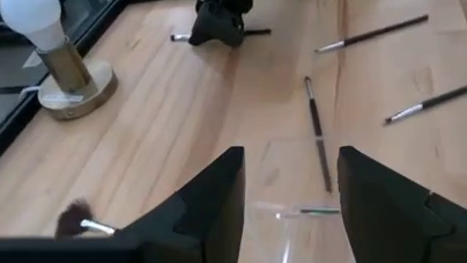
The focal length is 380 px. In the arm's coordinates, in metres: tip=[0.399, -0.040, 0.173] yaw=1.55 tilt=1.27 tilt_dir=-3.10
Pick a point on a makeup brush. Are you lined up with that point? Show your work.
Makeup brush: pixel (76, 223)
Going straight down, the gripper lands: below the picture
Gap right in the picture ≈ -0.217 m
Gap up in the picture ≈ 0.125 m
Picture right, in the arm's axes = (cos(yaw), sin(yaw)) = (cos(1.55), sin(1.55)) = (0.021, 1.000)
Picture up, in the arm's axes = (-sin(yaw), cos(yaw)) = (-1.000, 0.021)
Move = gap right · picture right + gap up · picture up = -0.217 · (0.021, 1.000) + 0.125 · (-1.000, 0.021) = (-0.130, -0.214) m
Goal = tip + move = (0.399, -0.040) + (-0.130, -0.214) = (0.269, -0.254) m
Distance to move = √((-0.130)² + (-0.214)²) = 0.250 m
Lined up (within 0.02 m)? 0.250 ≥ 0.02, so no
